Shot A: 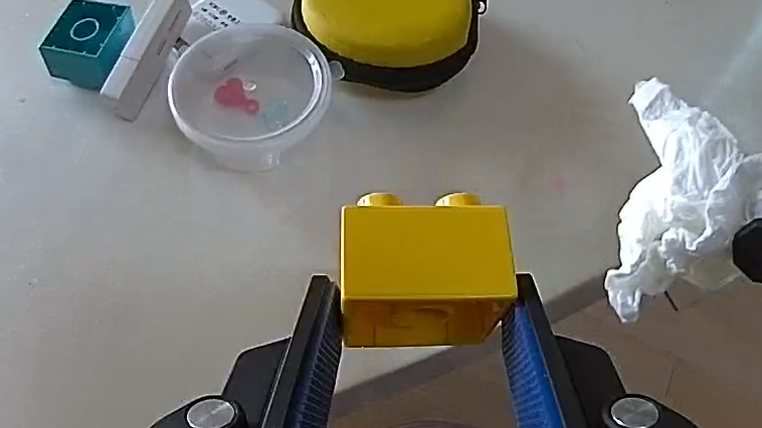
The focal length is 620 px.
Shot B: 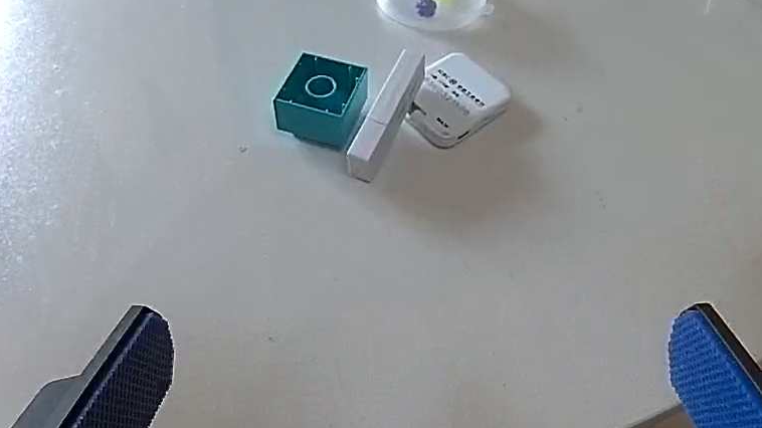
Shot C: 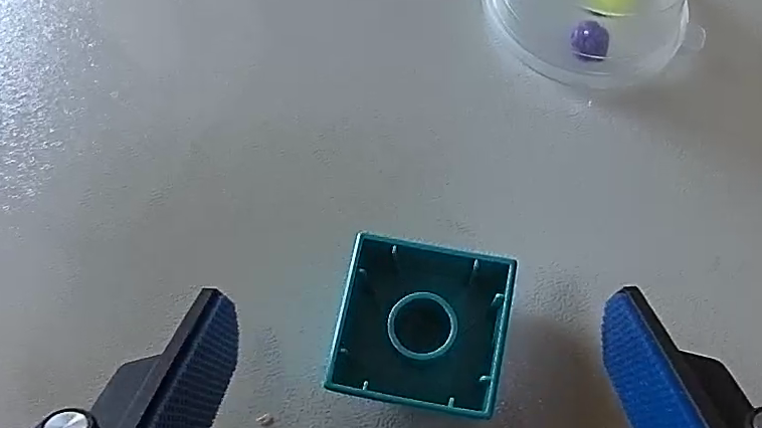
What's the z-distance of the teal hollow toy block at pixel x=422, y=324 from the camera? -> 12 cm
